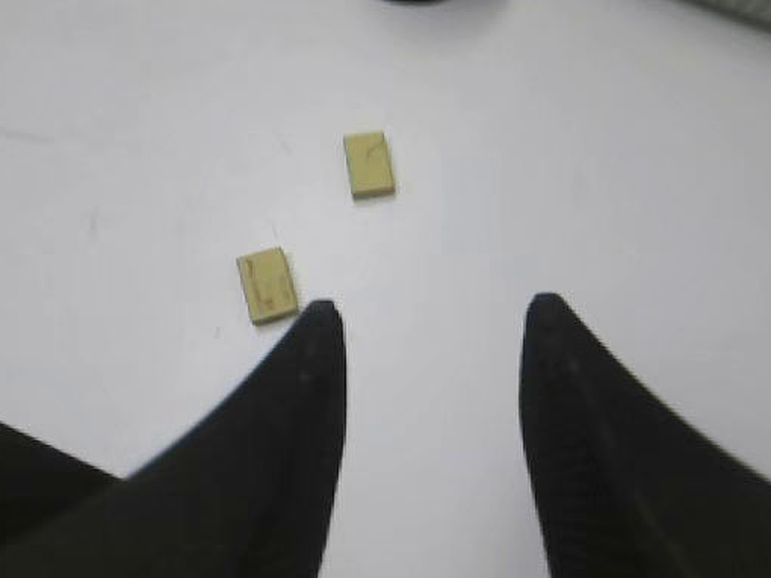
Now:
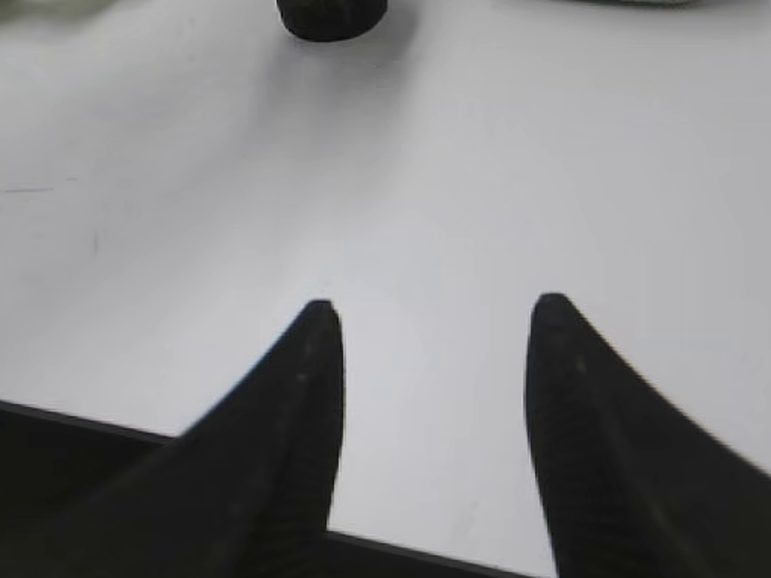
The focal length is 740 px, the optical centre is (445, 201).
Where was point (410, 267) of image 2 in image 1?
[445, 336]
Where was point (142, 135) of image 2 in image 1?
[167, 86]
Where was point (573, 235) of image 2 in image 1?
[637, 338]
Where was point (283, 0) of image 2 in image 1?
out of view
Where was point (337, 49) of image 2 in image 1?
[410, 14]
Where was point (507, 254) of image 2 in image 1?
hidden
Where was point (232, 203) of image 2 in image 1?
[258, 204]
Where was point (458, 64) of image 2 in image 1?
[549, 69]
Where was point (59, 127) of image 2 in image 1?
[73, 53]
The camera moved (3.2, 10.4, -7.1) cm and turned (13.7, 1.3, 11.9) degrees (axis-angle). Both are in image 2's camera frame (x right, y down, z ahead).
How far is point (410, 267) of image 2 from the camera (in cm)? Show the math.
In image 1: (445, 336)
Lens distortion: small
Corrected for the turn = (445, 336) rotated by (-13.7, -1.3, -11.9) degrees = (477, 528)
Disparity in y = 528 − 267 = 261 px
Pixels from centre = 528 − 201 = 327 px
Depth = (focal length × move down − pixels from centre × move ahead) ÷ disparity = (740 × 10.4 − 327 × (-7.1)) ÷ 261 = (7696 − (-2321.7)) ÷ 261 = 10017.7 ÷ 261 = 38.4 cm
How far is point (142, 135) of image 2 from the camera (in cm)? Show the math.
In image 1: (167, 86)
Lens distortion: small
Corrected for the turn = (167, 86) rotated by (-13.7, -1.3, -11.9) degrees = (148, 325)
Disparity in y = 325 − 135 = 190 px
Pixels from centre = 325 − 201 = 124 px
Depth = (focal length × move down − pixels from centre × move ahead) ÷ disparity = (740 × 10.4 − 124 × (-7.1)) ÷ 190 = (7696 − (-880.4)) ÷ 190 = 8576.4 ÷ 190 = 45.1 cm
